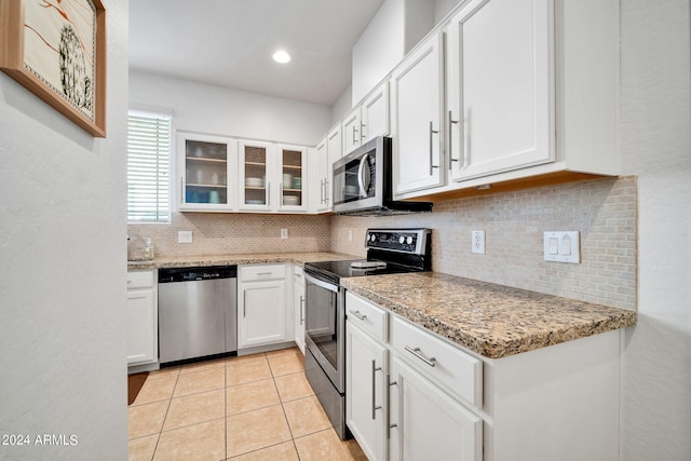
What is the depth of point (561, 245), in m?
1.099
